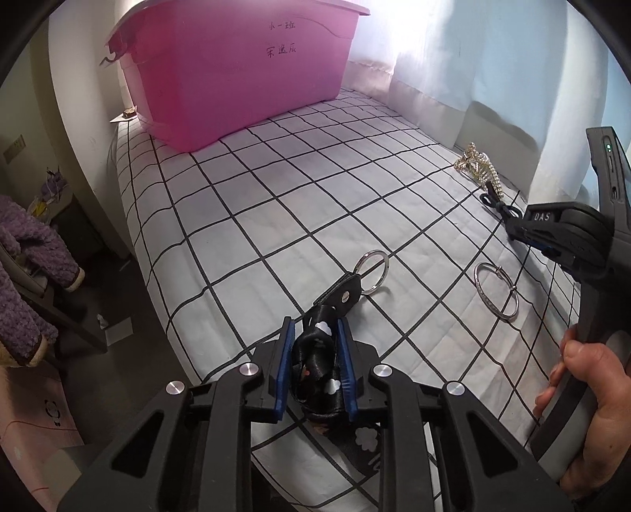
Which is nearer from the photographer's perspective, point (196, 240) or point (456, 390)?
point (456, 390)

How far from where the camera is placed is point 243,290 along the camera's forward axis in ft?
0.465

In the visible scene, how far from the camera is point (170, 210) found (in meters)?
0.175

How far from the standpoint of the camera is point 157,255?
153 millimetres

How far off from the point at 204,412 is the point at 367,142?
11.76 inches

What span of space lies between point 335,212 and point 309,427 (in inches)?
5.94

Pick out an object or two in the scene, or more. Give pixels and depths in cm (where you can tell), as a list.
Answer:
- silver bangle [496,290]
- pink bin [237,67]: 18.1 cm
- black ribbon strap [316,351]: 10.2 cm
- checked bed sheet [276,205]: 18.6 cm

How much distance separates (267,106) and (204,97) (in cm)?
9.5

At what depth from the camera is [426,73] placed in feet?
0.786

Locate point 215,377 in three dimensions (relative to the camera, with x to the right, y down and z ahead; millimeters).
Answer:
(-54, 62, 113)

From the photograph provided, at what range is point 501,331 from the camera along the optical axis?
0.449 feet

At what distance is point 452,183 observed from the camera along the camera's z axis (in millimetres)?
235

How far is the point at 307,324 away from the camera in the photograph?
0.119 m

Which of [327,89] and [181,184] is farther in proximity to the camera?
[327,89]

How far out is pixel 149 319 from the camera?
848mm

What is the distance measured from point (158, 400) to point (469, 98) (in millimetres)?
437

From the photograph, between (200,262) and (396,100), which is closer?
(200,262)

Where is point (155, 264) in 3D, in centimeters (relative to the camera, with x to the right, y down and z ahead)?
(-11.7, 0.1, 15.0)
